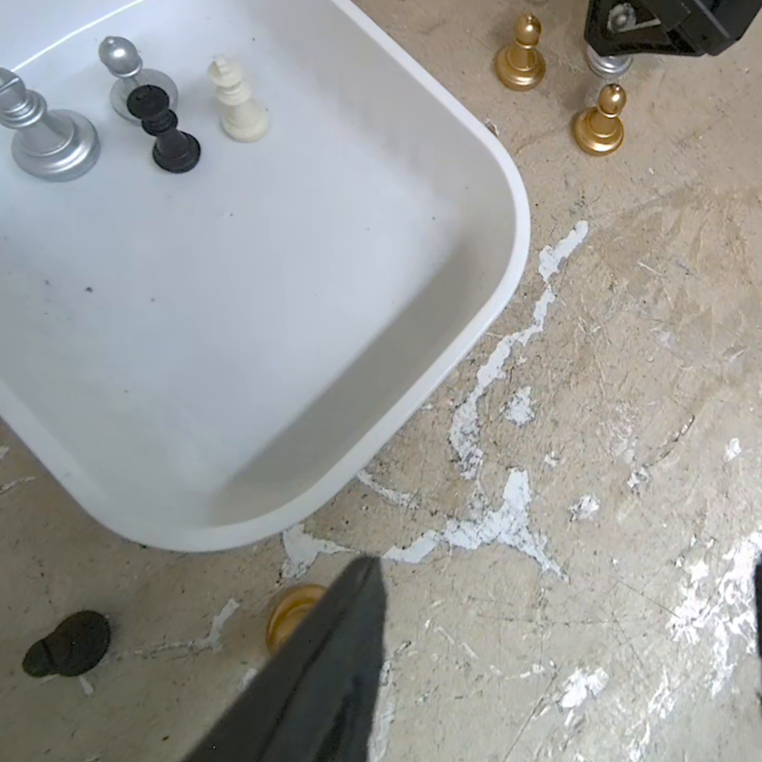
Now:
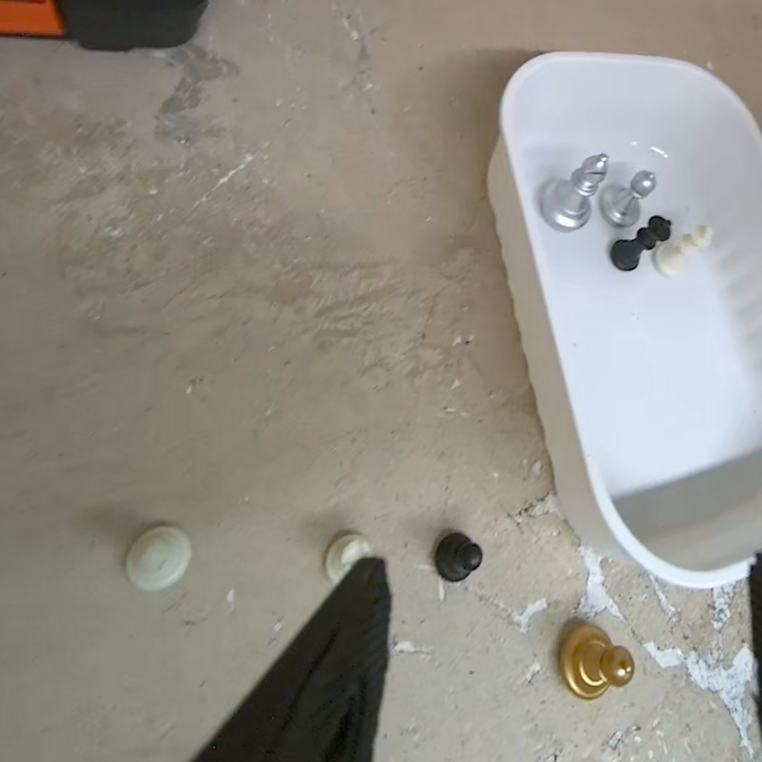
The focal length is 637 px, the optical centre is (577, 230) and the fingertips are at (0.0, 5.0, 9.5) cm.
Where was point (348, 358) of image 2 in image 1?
out of view
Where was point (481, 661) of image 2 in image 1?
[174, 717]
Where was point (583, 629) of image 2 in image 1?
[288, 598]
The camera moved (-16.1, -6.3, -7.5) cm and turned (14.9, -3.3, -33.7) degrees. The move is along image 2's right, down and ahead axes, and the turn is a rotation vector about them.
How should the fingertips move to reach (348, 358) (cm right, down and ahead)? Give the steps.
Match in image 1: out of view, so can't triangulate
Depth by eye ≈ 29.1 cm
Right of the camera ≈ -10.5 cm
Down from the camera ≈ 5.5 cm
From the fingertips = (right, down, depth) - fingertips = (-10.5, 5.5, 29.1) - (0.0, 5.0, 9.5) = (-10.5, 0.5, 19.6) cm
Between the fingers? no
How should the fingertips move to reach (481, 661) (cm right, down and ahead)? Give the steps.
Match in image 1: (174, 717)
Lens distortion: small
Without the rotation = (174, 717) rotated by (-14.9, 3.3, 33.7) degrees = (-131, 615)
Disparity in x = -131 - 481 = -612 px
Pixels from centre = -131 - 577 = -708 px
Depth = (focal length * move right - pixels from centre * move ahead) / disparity = (637 * (-16.1) - (-708) * (-7.5)) / (-612) = (-10255.7 - 5310) / (-612) = -15565.7 / (-612) = 25.4 cm
Right of the camera ≈ -3.9 cm
Down from the camera ≈ 16.1 cm
From the fingertips = (right, down, depth) - fingertips = (-3.9, 16.1, 25.4) - (0.0, 5.0, 9.5) = (-3.9, 11.1, 15.9) cm
Between the fingers? no
